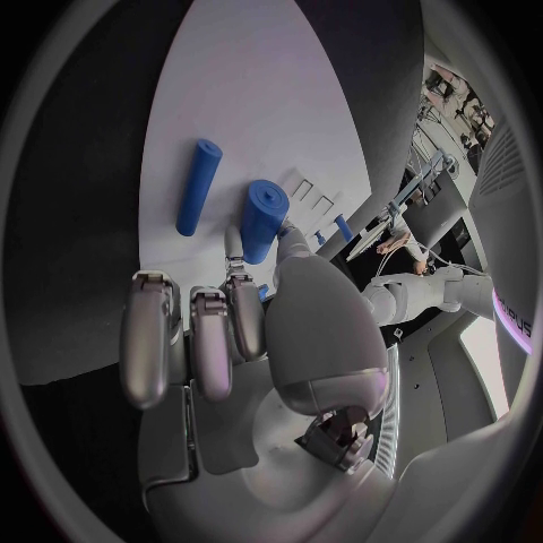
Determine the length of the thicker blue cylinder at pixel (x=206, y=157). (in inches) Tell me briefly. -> Roughly 1.9 inches at its longest.
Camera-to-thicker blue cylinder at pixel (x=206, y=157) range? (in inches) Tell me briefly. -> About 2.4 inches.
